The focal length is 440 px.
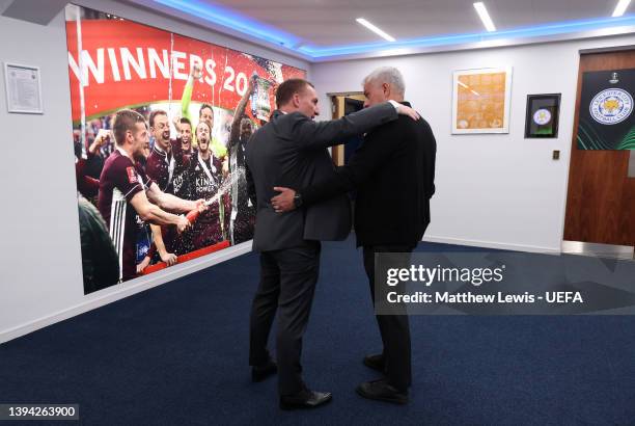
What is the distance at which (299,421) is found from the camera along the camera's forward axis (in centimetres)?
203

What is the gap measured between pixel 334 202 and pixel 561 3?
3387mm

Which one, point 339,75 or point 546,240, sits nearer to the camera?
point 546,240

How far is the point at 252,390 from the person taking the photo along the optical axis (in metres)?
2.28

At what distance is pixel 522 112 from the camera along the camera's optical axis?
5.02m

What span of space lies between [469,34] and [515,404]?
13.9ft

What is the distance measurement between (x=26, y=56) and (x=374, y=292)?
267cm

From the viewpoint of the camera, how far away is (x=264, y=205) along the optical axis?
2.02 meters

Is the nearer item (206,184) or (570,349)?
(570,349)

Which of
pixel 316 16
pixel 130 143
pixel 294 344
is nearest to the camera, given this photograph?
pixel 294 344

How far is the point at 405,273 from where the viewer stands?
2.06m

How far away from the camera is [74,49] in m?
3.10

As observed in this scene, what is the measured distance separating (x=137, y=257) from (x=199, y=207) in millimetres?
865

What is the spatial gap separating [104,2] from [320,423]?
10.8 ft

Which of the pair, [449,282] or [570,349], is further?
[449,282]

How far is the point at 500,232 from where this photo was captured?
532 cm

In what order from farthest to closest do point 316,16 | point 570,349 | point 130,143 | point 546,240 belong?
point 546,240
point 316,16
point 130,143
point 570,349

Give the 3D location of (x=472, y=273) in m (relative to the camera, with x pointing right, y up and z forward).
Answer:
(1.57, -0.61, 4.41)

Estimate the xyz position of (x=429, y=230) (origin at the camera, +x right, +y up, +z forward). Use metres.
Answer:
(1.47, -0.23, 5.76)

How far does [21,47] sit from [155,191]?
1.44m

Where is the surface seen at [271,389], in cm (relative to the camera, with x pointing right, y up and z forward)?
(-24, -92, 229)

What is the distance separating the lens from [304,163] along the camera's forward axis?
78.2 inches

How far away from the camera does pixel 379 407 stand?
2.13 m
